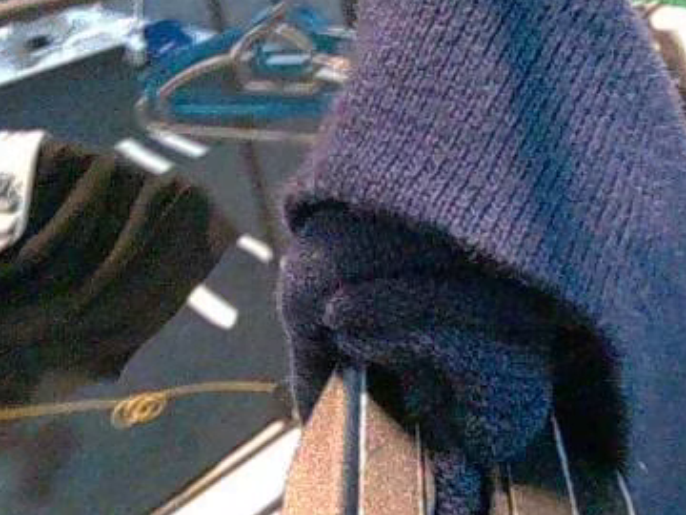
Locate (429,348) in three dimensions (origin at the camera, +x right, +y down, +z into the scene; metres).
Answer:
(0.008, 0.009, 0.076)

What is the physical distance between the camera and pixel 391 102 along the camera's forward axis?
0.256ft

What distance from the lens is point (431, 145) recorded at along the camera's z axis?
0.076 metres

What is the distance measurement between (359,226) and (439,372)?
1.8 cm

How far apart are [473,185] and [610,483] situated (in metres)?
0.032

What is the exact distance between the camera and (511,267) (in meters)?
0.073

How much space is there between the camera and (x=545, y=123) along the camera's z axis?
0.246ft

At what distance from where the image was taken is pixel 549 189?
0.075 meters

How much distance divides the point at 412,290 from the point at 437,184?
0.011 m

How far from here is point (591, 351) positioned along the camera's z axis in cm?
7.8

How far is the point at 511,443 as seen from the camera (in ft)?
0.247

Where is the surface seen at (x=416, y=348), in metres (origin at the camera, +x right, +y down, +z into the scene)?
(0.007, 0.009, 0.076)

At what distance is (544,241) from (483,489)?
0.024m

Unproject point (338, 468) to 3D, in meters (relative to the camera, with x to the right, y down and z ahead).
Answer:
(0.000, 0.020, 0.075)

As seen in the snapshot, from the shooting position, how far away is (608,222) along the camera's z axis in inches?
2.99

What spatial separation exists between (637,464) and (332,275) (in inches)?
1.47

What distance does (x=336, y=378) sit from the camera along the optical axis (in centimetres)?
8.6
